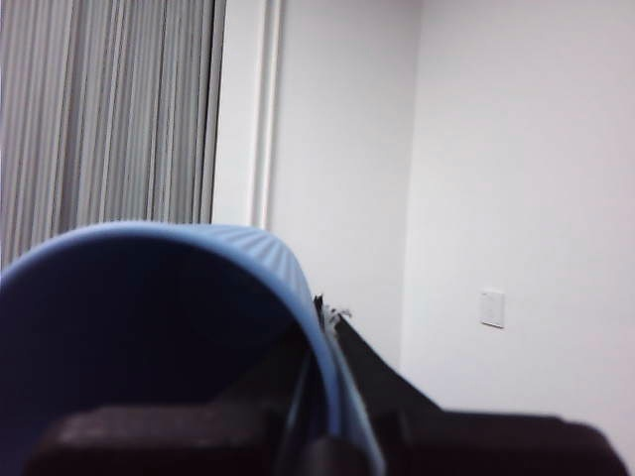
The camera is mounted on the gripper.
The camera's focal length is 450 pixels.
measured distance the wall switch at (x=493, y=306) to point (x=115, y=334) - 126 centimetres
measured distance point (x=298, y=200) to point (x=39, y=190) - 95 centimetres
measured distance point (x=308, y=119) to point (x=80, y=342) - 136 centimetres
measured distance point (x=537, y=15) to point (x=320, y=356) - 127 centimetres
